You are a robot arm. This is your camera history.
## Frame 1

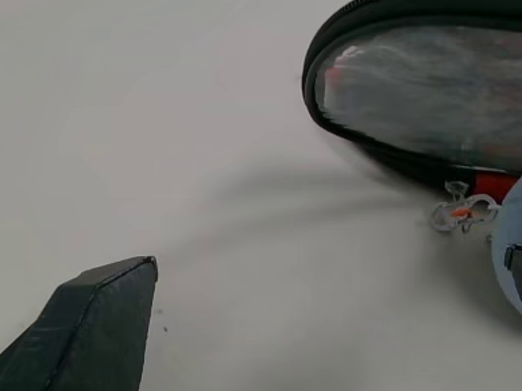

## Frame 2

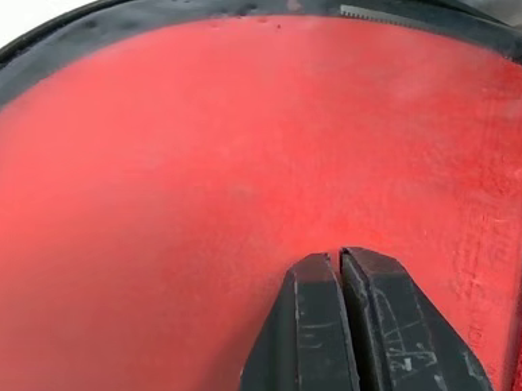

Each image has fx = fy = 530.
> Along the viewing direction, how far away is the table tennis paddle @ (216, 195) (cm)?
11.9 centimeters
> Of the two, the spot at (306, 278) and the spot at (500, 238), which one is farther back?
The spot at (500, 238)
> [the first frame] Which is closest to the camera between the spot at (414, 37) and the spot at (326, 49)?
The spot at (414, 37)
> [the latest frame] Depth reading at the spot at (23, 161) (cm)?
13.0 centimeters
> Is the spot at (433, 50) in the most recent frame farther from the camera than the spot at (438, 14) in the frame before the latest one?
Yep
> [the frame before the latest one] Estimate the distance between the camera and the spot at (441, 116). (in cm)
18.9 centimeters
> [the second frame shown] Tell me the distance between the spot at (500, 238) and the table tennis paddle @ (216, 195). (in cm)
6.2 centimeters
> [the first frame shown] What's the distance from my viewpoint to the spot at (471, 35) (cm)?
13.0 centimeters
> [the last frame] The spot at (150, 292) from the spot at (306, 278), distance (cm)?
3.5 centimeters
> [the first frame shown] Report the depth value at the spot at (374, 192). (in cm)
26.1 centimeters
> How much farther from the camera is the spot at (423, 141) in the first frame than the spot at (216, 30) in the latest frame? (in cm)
4.9 centimeters
